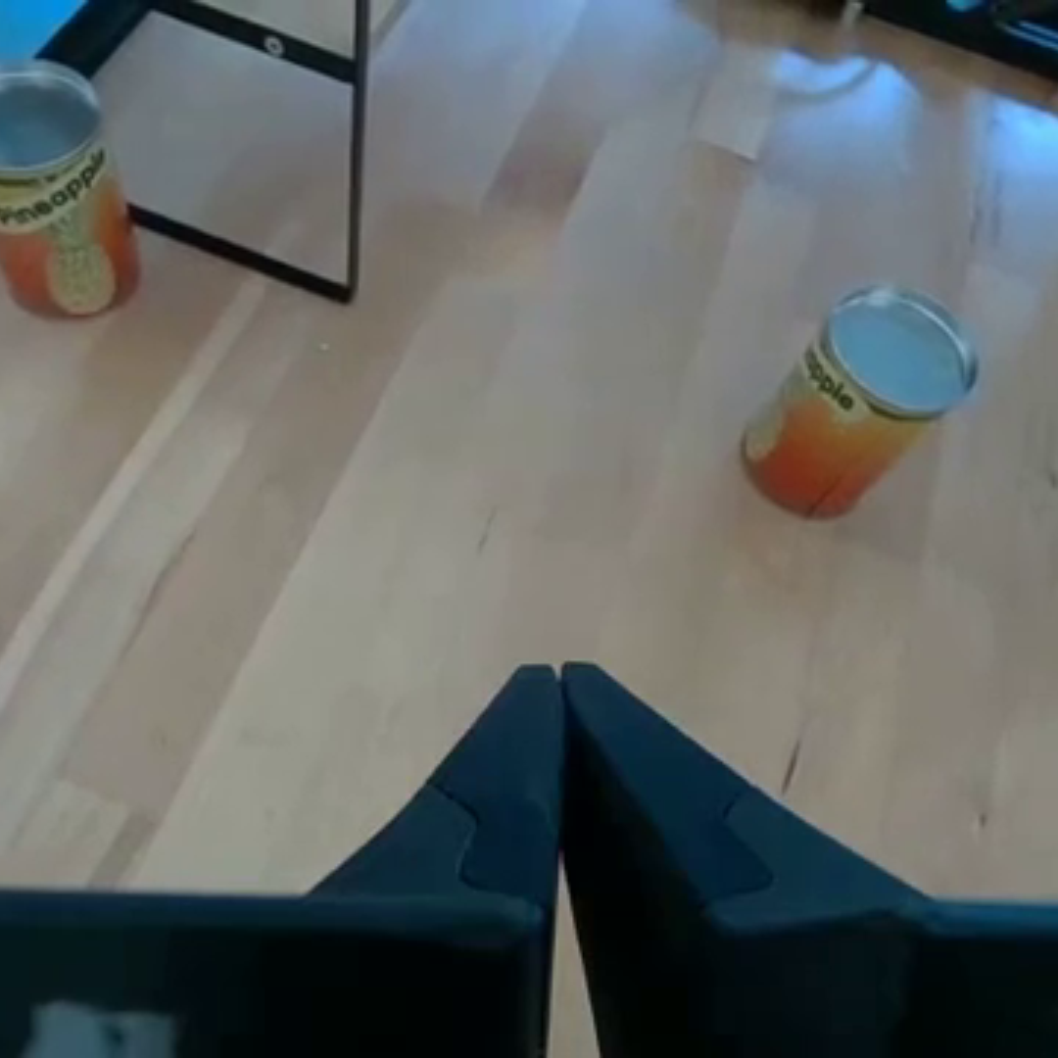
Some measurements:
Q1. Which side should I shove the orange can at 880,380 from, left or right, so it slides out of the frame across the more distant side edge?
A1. right

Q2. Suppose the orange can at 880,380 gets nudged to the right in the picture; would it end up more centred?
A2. no

